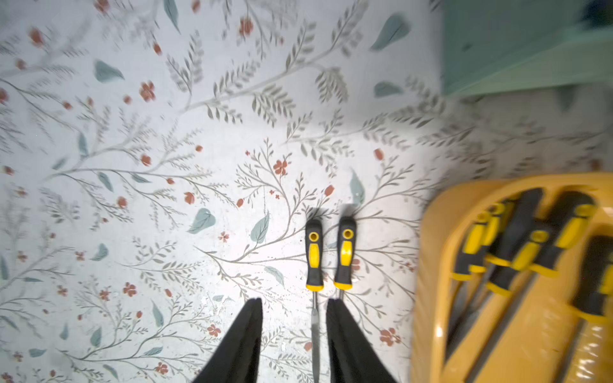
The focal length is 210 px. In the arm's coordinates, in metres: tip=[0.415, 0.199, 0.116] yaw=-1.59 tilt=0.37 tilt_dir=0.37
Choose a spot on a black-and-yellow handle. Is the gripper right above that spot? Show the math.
Black-and-yellow handle: at (345, 245)
Where the gripper would land: (314, 235)
Gap right in the image ≈ 0.028 m
Gap up in the image ≈ -0.006 m
Image right, in the arm's axes = (cos(yaw), sin(yaw)) = (cos(-1.59), sin(-1.59)) = (-0.019, -1.000)
Image up, in the arm's axes = (-sin(yaw), cos(yaw)) = (1.000, -0.019)
Move = gap right · image right + gap up · image up = 0.028 · (-0.019, -1.000) + (-0.006) · (1.000, -0.019) = (-0.007, -0.028) m
Goal = tip + move = (0.415, 0.199) + (-0.007, -0.028) = (0.408, 0.171) m
Distance to move = √((-0.007)² + (-0.028)²) = 0.029 m
Lined up (within 0.02 m)? 0.029 ≥ 0.02, so no
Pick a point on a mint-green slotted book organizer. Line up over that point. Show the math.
Mint-green slotted book organizer: at (516, 44)
Where the gripper would land: (314, 235)
Gap right in the image ≈ 0.105 m
Gap up in the image ≈ 0.116 m
Image right, in the arm's axes = (cos(yaw), sin(yaw)) = (cos(-1.59), sin(-1.59)) = (-0.019, -1.000)
Image up, in the arm's axes = (-sin(yaw), cos(yaw)) = (1.000, -0.019)
Move = gap right · image right + gap up · image up = 0.105 · (-0.019, -1.000) + 0.116 · (1.000, -0.019) = (0.114, -0.107) m
Goal = tip + move = (0.415, 0.199) + (0.114, -0.107) = (0.529, 0.092) m
Distance to move = √(0.114² + (-0.107)²) = 0.156 m
Lined up before the move (within 0.02 m)? 0.156 ≥ 0.02, so no
